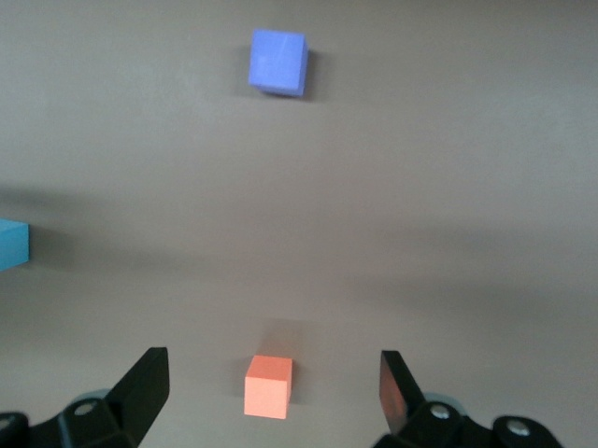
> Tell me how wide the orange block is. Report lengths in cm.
Around 6.9 centimetres.
